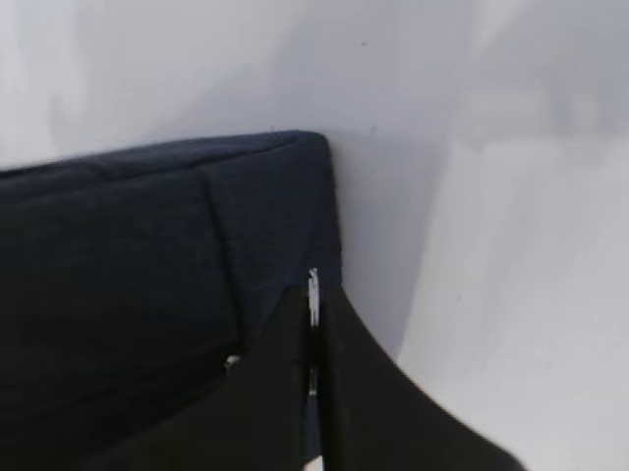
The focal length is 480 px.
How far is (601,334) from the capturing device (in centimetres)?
15.3

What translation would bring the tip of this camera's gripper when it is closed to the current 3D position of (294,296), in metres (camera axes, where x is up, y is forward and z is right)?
(0.008, -0.013, -0.004)

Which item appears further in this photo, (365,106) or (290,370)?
(365,106)

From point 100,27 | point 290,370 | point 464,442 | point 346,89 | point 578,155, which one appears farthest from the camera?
point 100,27

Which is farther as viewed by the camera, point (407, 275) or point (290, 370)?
point (407, 275)

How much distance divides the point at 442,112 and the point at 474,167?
2.3cm

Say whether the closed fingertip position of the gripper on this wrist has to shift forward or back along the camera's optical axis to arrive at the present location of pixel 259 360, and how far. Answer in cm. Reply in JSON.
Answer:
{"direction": "back", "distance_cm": 3.8}

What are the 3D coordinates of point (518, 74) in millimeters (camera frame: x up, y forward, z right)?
(47, 159, 66)

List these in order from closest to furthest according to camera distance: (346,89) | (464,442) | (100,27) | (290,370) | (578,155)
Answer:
(464,442), (290,370), (578,155), (346,89), (100,27)

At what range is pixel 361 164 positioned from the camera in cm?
20.2

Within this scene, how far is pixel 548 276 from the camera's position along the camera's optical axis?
160 mm

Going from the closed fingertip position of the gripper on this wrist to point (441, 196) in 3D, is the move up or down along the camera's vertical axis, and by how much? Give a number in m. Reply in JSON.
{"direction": "up", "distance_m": 0.033}

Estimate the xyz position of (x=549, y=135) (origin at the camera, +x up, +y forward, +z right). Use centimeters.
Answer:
(2.6, 15.5, 7.4)

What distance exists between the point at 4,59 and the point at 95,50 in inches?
6.43

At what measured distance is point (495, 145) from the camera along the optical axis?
16.6 centimetres

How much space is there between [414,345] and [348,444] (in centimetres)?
14.1

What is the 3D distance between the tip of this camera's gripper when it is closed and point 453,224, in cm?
8.1

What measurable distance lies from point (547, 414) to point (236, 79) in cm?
19.7

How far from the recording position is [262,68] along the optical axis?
0.756 feet

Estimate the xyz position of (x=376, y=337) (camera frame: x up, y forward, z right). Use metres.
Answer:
(-0.051, 0.206, 0.026)

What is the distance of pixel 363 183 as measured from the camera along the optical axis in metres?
0.202

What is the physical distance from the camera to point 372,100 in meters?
0.194

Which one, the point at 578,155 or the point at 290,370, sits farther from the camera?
the point at 578,155

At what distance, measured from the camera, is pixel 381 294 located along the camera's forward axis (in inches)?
7.95

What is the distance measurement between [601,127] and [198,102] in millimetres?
194

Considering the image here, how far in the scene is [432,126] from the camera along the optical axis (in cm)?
18.0

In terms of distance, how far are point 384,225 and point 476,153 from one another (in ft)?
0.154
